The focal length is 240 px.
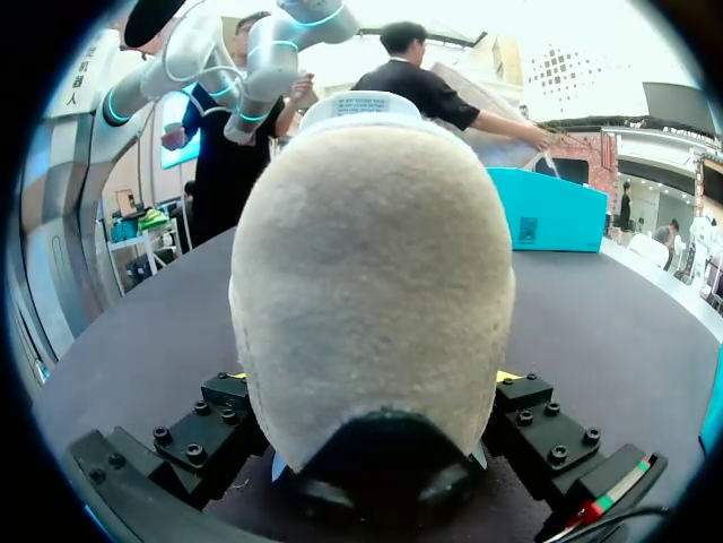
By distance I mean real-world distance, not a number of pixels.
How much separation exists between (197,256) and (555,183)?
0.69m

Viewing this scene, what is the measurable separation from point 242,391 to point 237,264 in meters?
0.05

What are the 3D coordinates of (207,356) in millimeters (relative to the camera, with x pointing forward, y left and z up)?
(141, 132, -61)

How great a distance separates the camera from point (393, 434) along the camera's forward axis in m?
0.04

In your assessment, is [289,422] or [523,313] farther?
[523,313]

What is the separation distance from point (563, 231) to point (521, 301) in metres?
0.28

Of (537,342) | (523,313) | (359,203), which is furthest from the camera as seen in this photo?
(523,313)

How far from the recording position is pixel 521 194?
0.32 meters

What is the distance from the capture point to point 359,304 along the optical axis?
0.04 metres

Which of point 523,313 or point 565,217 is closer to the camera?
point 523,313

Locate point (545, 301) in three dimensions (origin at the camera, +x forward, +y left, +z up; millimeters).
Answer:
(207, -178, -25)

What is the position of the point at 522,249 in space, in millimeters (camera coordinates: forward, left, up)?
(363, -255, 51)

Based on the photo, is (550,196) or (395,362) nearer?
(395,362)

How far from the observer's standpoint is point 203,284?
259 mm

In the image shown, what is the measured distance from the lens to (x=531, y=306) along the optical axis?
0.664 ft

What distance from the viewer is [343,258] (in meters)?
0.04

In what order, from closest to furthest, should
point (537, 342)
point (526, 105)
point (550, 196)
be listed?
point (537, 342)
point (550, 196)
point (526, 105)

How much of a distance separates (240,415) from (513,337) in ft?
0.60

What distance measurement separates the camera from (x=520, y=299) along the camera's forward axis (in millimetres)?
216

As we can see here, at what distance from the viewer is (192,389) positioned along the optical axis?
0.361 ft

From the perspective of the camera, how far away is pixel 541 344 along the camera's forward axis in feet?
0.49

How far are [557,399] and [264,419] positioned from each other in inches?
6.07

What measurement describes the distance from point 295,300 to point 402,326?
22 millimetres
